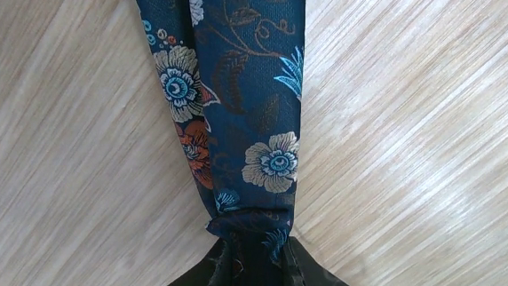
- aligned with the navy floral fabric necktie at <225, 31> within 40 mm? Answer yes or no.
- No.
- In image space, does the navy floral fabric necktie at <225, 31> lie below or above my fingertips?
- Above.
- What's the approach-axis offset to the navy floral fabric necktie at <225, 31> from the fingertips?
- Approximately 0.9 cm.
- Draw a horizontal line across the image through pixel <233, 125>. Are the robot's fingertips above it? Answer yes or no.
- No.
